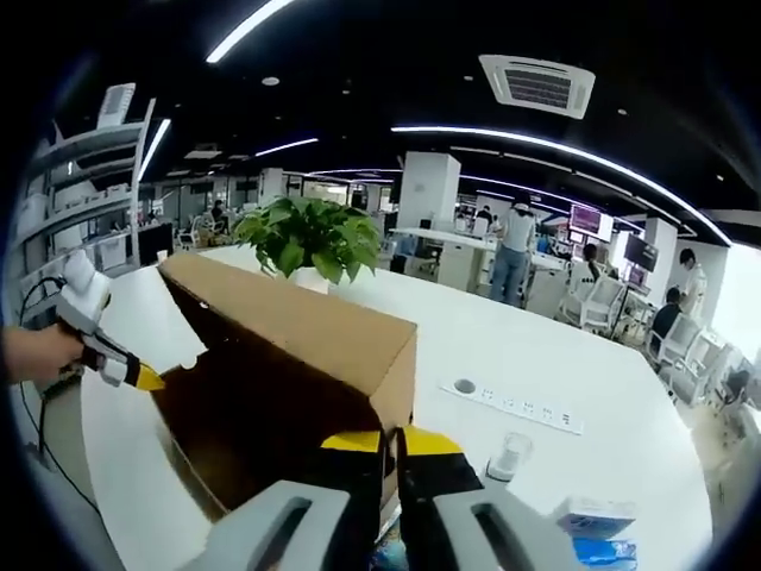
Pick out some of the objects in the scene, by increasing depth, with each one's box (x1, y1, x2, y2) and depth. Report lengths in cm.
- green potted plant: [233, 197, 379, 293]; 54.2 cm
- white office chair: [560, 275, 625, 331]; 191.6 cm
- computer monitor: [568, 205, 614, 243]; 220.4 cm
- white office chair: [177, 215, 205, 250]; 382.1 cm
- white office chair: [472, 218, 489, 238]; 505.3 cm

